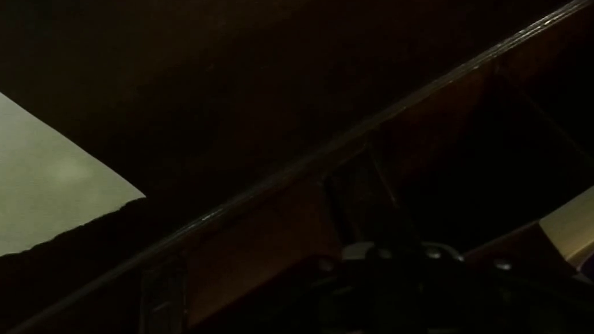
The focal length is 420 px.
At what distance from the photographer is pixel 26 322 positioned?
1.391 ft

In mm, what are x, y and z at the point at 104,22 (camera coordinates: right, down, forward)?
(-115, -87, 261)

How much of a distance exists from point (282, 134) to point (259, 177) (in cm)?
4.8

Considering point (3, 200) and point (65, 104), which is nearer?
point (65, 104)

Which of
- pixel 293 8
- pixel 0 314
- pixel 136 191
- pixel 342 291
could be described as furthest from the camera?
pixel 0 314

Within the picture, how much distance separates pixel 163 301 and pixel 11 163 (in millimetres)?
162

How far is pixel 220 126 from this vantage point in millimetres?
324

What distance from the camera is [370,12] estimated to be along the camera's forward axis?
28.9cm

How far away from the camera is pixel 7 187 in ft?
1.044

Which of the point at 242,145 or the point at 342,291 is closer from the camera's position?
the point at 342,291

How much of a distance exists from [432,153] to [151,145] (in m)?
0.236

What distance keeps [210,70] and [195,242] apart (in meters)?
0.168

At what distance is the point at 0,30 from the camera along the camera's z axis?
9.91 inches

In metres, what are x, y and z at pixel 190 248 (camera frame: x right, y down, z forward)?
(-0.099, 0.076, 0.392)

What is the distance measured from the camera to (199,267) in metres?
0.378

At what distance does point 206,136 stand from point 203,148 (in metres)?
0.012

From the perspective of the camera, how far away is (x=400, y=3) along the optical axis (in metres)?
0.289

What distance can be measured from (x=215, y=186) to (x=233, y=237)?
0.170ft

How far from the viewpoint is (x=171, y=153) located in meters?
0.330

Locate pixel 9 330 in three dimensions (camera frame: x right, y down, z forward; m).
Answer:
(-0.288, 0.165, 0.428)

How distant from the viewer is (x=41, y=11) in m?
0.250

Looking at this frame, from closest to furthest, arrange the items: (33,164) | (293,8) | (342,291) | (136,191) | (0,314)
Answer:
(342,291) < (293,8) < (33,164) < (136,191) < (0,314)

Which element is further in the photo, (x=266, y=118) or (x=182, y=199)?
(x=182, y=199)
